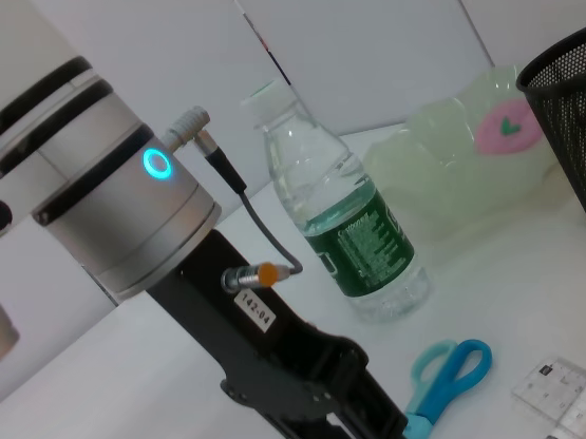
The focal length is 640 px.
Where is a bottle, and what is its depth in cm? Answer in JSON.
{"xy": [327, 193], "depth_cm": 40.6}
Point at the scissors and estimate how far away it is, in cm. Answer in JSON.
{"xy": [439, 387], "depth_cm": 34.2}
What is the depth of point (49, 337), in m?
0.842
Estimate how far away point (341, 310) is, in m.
0.490
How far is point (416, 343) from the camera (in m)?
0.398
